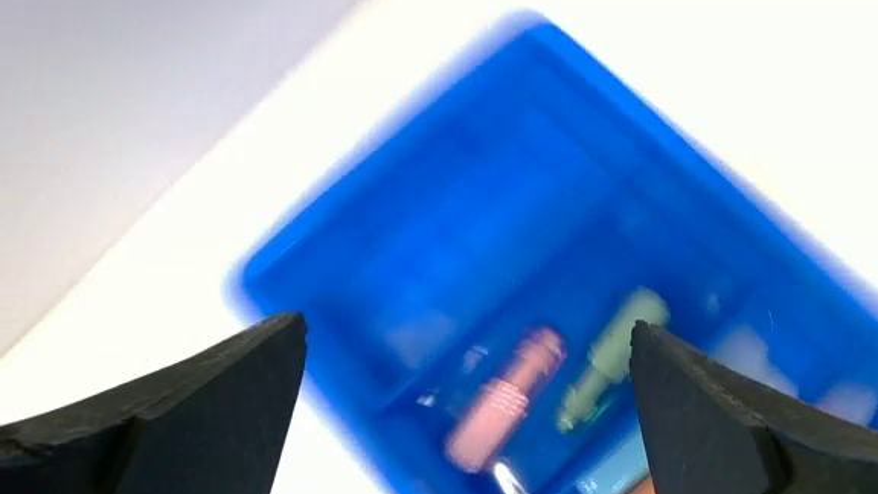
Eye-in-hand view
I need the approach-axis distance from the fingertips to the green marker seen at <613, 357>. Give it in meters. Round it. 0.08 meters
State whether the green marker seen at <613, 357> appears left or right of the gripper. right
